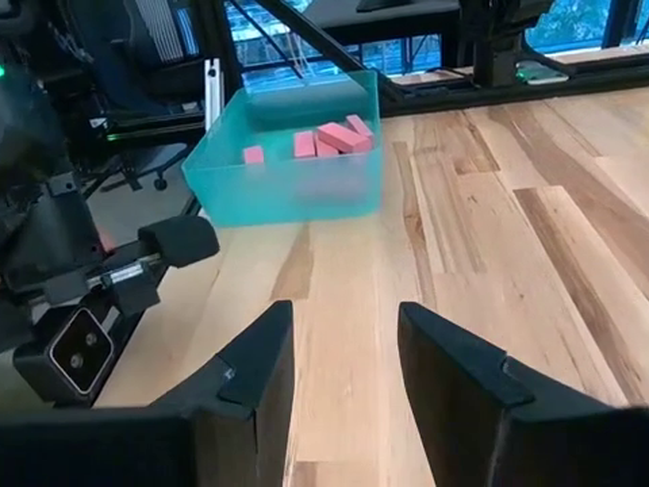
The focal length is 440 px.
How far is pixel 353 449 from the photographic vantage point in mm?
232

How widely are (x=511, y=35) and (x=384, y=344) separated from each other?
1.513 feet

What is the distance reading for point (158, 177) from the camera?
2.730 metres

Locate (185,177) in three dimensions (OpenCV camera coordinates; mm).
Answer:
(-128, -61, 403)

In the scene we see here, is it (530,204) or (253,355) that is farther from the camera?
(530,204)

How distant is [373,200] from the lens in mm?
411

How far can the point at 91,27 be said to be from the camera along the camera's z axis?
2.170 meters

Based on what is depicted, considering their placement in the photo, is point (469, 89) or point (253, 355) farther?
point (469, 89)

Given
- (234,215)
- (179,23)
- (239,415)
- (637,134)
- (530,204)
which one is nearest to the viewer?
(239,415)

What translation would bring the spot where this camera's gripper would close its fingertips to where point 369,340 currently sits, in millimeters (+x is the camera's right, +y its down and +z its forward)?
(22, 45, 182)

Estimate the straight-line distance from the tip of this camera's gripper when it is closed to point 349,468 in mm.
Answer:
150

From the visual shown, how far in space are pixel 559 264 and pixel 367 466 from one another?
0.206 m

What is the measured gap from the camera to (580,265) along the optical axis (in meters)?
0.319

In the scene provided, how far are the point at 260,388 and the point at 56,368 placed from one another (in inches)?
9.66

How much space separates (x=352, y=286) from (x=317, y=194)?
103 mm

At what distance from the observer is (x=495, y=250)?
0.347m

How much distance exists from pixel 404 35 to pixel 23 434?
1.025 m

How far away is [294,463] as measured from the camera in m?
0.230

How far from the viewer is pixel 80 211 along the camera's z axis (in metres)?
0.242

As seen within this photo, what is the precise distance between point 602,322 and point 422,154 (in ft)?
0.909

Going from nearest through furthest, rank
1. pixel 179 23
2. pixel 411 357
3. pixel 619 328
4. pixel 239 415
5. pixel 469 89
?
pixel 239 415, pixel 411 357, pixel 619 328, pixel 469 89, pixel 179 23

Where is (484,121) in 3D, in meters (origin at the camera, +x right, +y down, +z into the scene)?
(0.200, -0.153, 0.551)

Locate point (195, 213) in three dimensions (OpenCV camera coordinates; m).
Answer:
(-0.137, -0.033, 0.464)

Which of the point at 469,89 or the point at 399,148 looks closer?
the point at 399,148

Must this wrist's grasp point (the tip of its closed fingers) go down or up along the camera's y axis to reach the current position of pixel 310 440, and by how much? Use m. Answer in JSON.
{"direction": "down", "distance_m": 0.089}

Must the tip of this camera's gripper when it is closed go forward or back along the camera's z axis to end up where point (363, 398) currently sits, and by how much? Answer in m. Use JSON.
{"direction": "forward", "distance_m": 0.147}

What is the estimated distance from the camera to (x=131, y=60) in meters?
2.322
